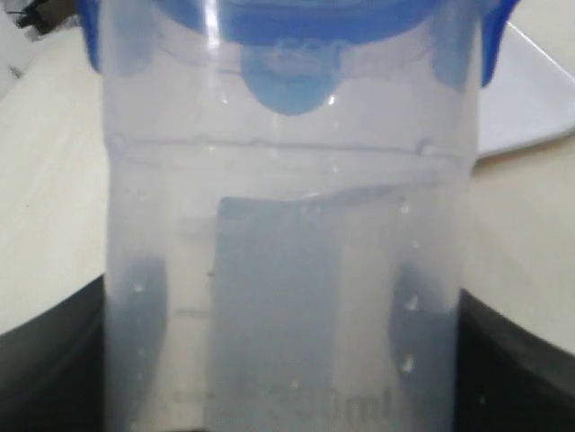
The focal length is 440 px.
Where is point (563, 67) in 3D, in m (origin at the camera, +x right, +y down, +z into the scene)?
(0.155, -0.071, 0.249)

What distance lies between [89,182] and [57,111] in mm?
181

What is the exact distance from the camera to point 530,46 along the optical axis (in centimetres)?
26.8

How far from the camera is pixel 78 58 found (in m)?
0.590

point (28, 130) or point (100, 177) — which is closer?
point (100, 177)

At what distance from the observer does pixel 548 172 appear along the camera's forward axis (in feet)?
0.667

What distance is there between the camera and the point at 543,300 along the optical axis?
165 millimetres

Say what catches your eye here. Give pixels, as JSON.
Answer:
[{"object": "container", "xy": [287, 270]}]

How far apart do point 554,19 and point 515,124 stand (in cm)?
11.1

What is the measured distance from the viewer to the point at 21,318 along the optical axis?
0.250m

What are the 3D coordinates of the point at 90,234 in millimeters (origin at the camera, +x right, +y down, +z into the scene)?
(-127, 25, 289)

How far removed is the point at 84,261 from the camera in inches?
10.64

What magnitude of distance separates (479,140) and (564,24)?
0.386 feet

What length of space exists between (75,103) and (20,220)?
18.7 cm

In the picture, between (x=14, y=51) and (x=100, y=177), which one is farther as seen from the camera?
(x=14, y=51)

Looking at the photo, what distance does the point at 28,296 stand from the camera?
262mm

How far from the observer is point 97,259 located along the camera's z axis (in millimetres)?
267

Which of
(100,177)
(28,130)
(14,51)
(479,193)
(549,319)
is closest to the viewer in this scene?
(549,319)
